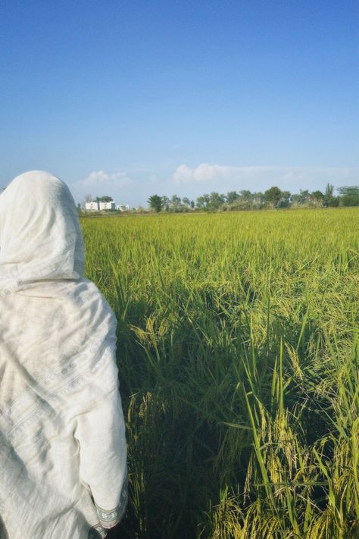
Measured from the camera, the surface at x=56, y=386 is 42 in away.
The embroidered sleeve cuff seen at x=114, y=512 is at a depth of 43 in.
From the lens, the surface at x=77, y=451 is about 42 in away.
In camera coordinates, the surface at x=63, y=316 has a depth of 43 in.
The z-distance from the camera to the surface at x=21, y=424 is 41 in.
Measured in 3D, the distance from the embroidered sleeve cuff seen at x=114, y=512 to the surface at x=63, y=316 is 19 in.
